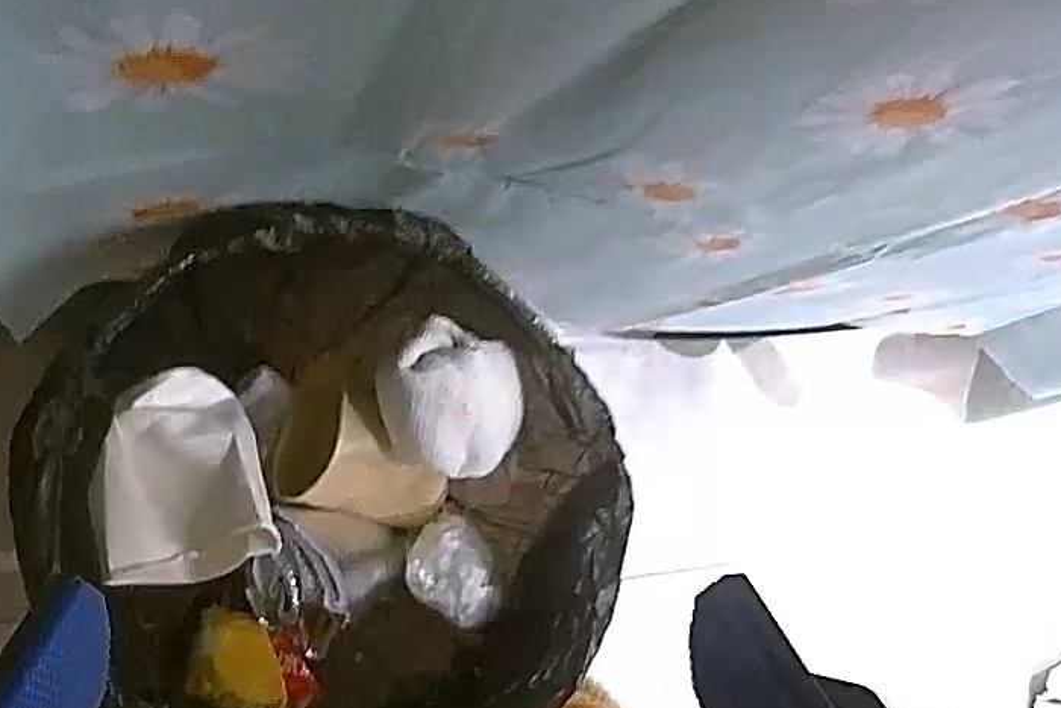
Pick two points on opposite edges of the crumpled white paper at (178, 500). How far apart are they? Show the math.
Physical size ≈ 9.1 cm
Edges: (150, 379), (198, 583)
Apparent size = √((198 - 150)² + (583 - 379)²) = 210 px
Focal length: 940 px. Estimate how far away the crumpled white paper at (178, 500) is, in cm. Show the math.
Depth = focal length × physical size / apparent size = 940 × 9.1 / 210 = 40.7 cm
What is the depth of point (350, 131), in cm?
26.2
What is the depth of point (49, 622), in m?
0.100
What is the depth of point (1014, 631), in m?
1.207
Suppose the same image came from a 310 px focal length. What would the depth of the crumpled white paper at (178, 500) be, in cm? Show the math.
Depth = focal length × physical size / apparent size = 310 × 9.1 / 210 = 13.4 cm
